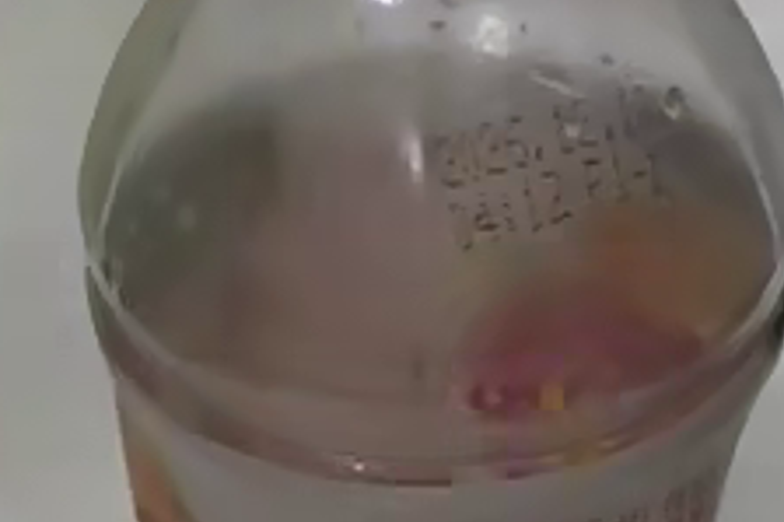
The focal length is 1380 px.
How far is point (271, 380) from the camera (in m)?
0.109
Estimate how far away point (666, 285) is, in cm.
10.8
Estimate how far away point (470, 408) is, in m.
0.107
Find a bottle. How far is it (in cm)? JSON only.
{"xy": [432, 341], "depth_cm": 10.5}
